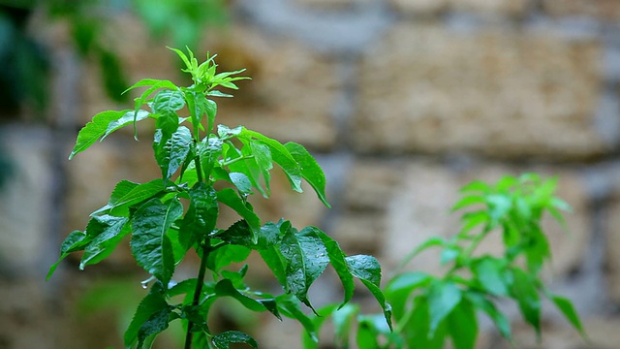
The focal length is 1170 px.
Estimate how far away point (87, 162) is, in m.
2.036
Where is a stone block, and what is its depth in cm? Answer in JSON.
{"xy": [257, 100], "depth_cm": 207.7}
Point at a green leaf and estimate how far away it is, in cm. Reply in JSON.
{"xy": [155, 237], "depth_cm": 89.5}
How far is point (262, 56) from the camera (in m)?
2.087
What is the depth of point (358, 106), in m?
2.077
